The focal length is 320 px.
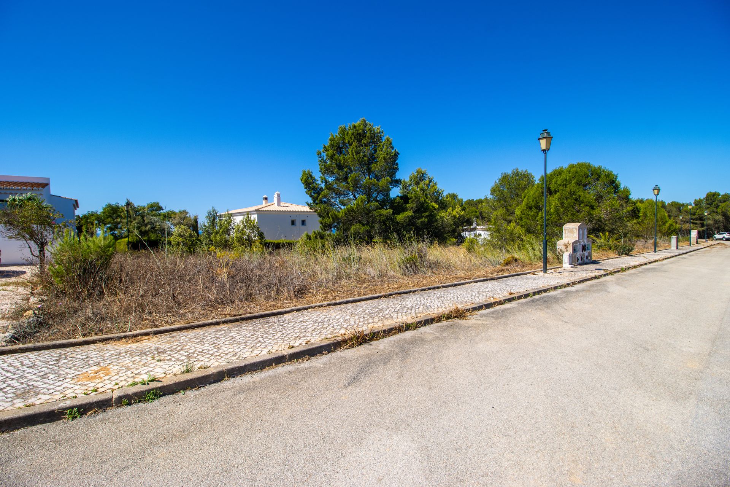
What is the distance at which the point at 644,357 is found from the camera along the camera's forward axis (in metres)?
3.82

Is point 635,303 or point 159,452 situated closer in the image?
point 159,452

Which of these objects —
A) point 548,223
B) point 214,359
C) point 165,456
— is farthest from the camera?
point 548,223

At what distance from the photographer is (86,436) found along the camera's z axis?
8.07 ft

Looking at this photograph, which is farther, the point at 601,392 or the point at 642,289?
the point at 642,289

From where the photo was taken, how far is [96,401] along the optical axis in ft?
9.21

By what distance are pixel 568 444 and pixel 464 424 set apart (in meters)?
0.70

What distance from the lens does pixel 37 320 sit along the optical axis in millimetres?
4527

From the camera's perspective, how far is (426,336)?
4621mm

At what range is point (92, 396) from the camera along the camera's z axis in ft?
9.38

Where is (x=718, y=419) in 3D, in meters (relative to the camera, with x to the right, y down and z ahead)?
(2.80, 1.39, 2.56)

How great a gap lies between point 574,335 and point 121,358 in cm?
585

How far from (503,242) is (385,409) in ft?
54.6

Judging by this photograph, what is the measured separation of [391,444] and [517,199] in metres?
29.8

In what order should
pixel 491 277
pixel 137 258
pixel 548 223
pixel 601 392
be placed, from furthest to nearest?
pixel 548 223
pixel 491 277
pixel 137 258
pixel 601 392

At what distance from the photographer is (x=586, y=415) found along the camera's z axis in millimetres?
2611

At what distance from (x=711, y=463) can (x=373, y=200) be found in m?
18.9

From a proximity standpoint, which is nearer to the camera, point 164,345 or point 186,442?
point 186,442

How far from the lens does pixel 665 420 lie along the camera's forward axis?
2533mm

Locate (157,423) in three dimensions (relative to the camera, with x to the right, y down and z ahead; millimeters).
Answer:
(-1679, 1457, 2609)

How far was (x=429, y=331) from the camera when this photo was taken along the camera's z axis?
486cm

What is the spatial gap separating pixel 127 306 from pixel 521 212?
65.2 feet

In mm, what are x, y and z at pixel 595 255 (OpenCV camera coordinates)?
(11541, 617, 16109)
